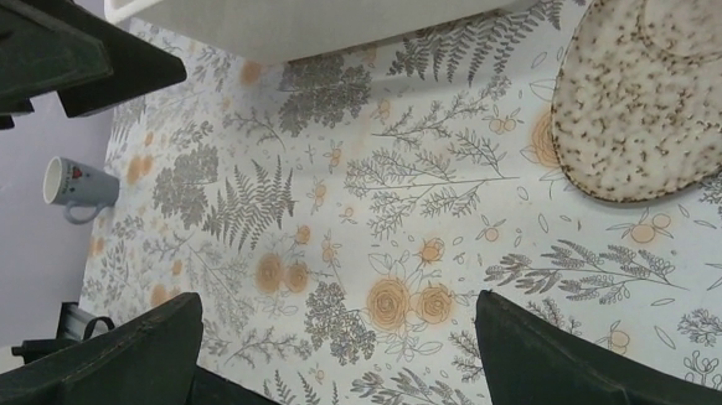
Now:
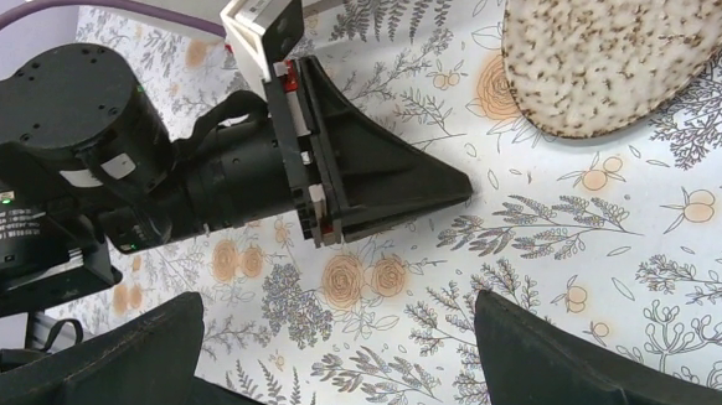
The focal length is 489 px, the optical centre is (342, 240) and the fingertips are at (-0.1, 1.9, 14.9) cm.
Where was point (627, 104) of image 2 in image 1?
[658, 178]
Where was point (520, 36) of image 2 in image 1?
[570, 96]
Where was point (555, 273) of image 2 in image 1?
[599, 316]
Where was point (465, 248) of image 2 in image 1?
[512, 285]
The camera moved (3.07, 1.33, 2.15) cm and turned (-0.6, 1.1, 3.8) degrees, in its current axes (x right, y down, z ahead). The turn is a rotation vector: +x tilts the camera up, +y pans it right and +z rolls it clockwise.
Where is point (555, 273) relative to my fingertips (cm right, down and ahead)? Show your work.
Match in image 1: (599, 316)
Lens distortion: small
Without the rotation = (599, 316) rotated by (0.6, -1.1, -3.8) degrees = (591, 293)
Shift in x = 591 - 555 = 36 px
Pixels from centre = 591 - 342 = 249 px
Depth = (focal length * move right - pixels from centre * move ahead) / shift = (489 * 3.07 - 249 * 2.15) / 36 = (1501.23 - 535.35) / 36 = 965.88 / 36 = 26.8 cm
Right of the camera = (x - centre x) * depth / focal length = (555 - 342) * 26.8 / 489 = 11.7 cm
Down from the camera = (y - centre y) * depth / focal length = (273 - 240) * 26.8 / 489 = 1.8 cm
Offset = (right, down, depth) - fingertips = (11.7, 1.8, 26.8) - (-0.1, 1.9, 14.9) = (11.8, -0.1, 11.9) cm
Between the fingers? no
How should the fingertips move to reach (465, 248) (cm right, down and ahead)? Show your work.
Match in image 1: (512, 285)
Lens distortion: small
Without the rotation = (512, 285) rotated by (0.6, -1.1, -3.8) degrees = (504, 269)
Shift in x = 504 - 465 = 39 px
Pixels from centre = 504 - 342 = 162 px
Depth = (focal length * move right - pixels from centre * move ahead) / shift = (489 * 3.07 - 162 * 2.15) / 39 = (1501.23 - 348.3) / 39 = 1152.93 / 39 = 29.6 cm
Right of the camera = (x - centre x) * depth / focal length = (465 - 342) * 29.6 / 489 = 7.4 cm
Down from the camera = (y - centre y) * depth / focal length = (248 - 240) * 29.6 / 489 = 0.5 cm
Offset = (right, down, depth) - fingertips = (7.4, 0.5, 29.6) - (-0.1, 1.9, 14.9) = (7.5, -1.4, 14.7) cm
Between the fingers? no
